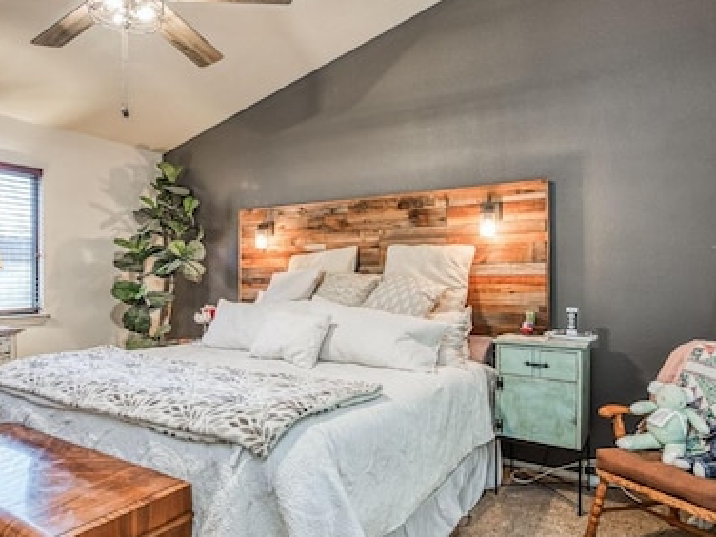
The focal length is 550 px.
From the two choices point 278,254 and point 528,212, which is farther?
point 278,254

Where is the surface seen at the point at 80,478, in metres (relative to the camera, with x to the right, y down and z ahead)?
(-0.84, 0.63, 1.52)

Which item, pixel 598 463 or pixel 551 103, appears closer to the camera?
pixel 598 463

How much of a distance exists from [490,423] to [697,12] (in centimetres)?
236

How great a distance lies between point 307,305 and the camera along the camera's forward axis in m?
3.10

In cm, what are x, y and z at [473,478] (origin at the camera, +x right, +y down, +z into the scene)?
(56, 105, 274)

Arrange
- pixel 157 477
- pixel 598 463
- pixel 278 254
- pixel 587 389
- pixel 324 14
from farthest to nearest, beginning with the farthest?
1. pixel 278 254
2. pixel 324 14
3. pixel 587 389
4. pixel 598 463
5. pixel 157 477

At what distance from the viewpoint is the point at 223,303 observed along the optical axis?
3.39 meters

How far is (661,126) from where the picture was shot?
316cm

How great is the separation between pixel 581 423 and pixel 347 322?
1.27 metres

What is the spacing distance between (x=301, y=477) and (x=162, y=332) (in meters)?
3.66

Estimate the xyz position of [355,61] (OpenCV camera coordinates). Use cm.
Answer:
(-5, -149, 409)

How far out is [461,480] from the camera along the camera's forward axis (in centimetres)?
260

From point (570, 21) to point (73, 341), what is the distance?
4197 mm

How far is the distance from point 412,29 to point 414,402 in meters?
2.77

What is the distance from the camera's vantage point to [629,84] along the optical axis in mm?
3245

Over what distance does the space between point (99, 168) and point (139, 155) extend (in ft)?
1.50

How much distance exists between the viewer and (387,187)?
3.96 m

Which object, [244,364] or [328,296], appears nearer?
[244,364]

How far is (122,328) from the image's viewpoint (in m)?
4.67

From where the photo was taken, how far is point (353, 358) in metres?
2.71

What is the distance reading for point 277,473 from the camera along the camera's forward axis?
1.46m

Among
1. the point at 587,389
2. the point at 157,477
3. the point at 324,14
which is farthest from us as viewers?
the point at 324,14
